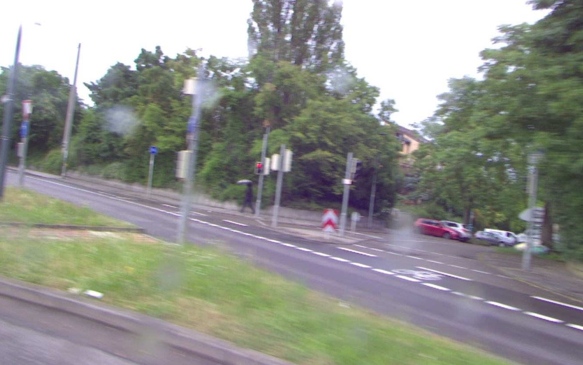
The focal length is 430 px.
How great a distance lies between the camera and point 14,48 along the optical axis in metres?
12.1

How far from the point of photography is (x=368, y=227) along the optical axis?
92.7 feet

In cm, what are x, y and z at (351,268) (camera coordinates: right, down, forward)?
(136, 187, 970)

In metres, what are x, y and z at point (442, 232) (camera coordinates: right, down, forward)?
(12.33, 3.87, 34.37)

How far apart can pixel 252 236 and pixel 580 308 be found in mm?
9162

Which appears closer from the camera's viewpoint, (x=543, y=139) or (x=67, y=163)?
(x=543, y=139)

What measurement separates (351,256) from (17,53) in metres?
10.3

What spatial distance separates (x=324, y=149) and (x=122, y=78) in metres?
17.4

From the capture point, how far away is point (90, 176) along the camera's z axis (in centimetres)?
3817

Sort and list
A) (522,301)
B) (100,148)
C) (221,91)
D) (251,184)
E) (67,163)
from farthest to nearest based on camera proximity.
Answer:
(67,163) → (100,148) → (221,91) → (251,184) → (522,301)

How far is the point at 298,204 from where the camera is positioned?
2541 cm

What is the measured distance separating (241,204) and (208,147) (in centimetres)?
686

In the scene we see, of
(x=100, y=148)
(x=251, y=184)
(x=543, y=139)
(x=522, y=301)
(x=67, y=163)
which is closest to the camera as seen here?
(x=522, y=301)

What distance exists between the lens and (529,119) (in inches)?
443

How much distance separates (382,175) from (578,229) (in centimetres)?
1571

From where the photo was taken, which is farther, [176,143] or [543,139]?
[176,143]

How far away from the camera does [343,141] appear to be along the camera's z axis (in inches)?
1146

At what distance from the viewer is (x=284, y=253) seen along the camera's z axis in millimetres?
10747

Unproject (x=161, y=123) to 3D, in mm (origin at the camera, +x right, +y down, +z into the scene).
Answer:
(-8257, -3575, 28603)

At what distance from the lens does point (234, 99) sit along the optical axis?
26.2m

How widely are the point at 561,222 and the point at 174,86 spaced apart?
22197 millimetres

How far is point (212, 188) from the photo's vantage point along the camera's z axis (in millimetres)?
26038

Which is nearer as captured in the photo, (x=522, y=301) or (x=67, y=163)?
(x=522, y=301)
